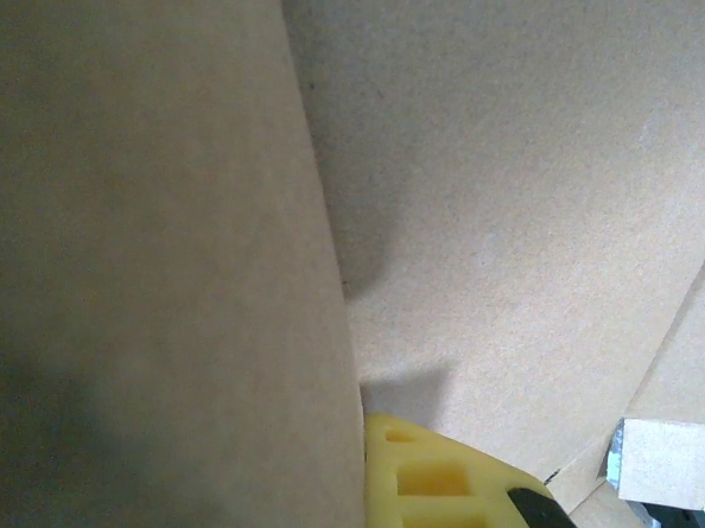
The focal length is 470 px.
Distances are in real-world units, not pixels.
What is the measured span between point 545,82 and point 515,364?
0.08 metres

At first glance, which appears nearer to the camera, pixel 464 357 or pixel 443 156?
pixel 443 156

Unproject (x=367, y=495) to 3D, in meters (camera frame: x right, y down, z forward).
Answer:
(0.002, 0.031, 0.062)

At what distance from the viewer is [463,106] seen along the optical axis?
70 mm

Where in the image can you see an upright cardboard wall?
[146, 275]

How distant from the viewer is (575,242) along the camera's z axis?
112 millimetres

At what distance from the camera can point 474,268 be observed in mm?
95

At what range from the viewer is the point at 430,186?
7.6 cm

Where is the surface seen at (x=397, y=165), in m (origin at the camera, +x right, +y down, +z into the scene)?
(0.007, -0.015, 0.070)

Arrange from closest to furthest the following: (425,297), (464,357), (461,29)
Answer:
(461,29) → (425,297) → (464,357)

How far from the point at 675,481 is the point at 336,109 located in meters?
0.29

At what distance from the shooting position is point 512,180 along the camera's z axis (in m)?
0.09

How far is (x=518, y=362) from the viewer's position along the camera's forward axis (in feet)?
0.44

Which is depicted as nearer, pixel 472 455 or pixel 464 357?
pixel 472 455

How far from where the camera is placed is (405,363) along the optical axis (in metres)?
0.10

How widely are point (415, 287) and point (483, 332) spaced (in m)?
0.03

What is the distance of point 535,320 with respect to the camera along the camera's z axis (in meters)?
0.12

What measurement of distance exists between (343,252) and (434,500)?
3.7cm
